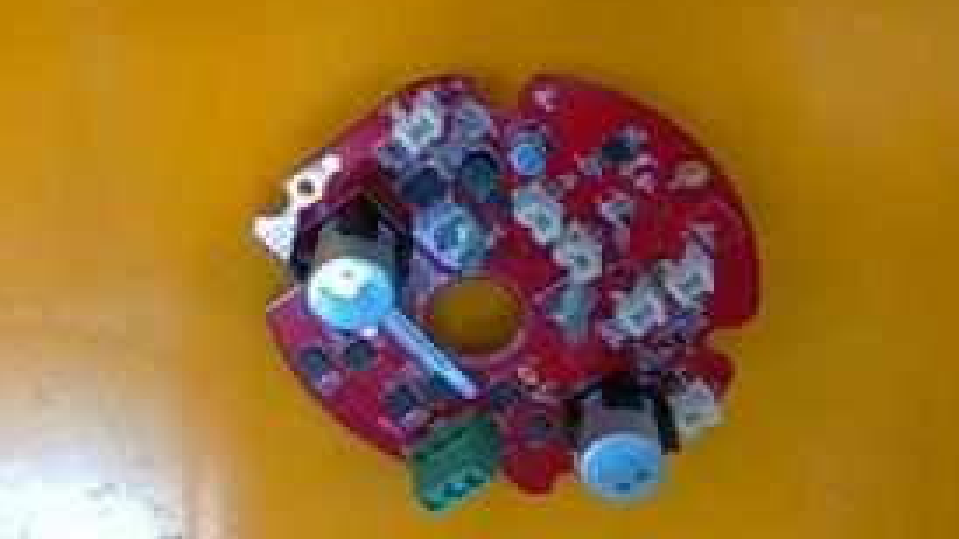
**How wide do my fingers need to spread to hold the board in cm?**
around 8.7 centimeters

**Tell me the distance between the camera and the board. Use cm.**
around 25.7 centimeters

